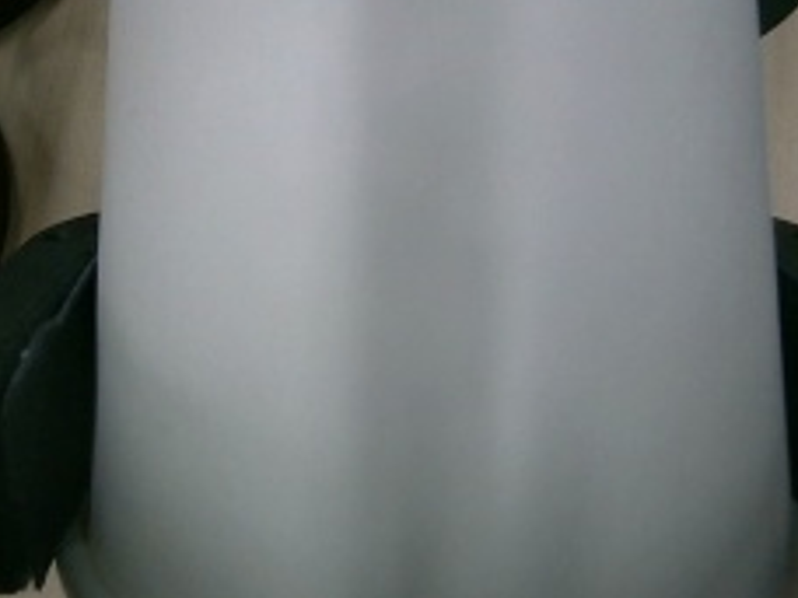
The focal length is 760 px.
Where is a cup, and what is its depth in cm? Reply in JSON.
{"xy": [425, 204], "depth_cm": 5.6}
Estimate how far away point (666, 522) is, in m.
0.06
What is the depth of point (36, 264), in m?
0.08
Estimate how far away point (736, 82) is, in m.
0.06
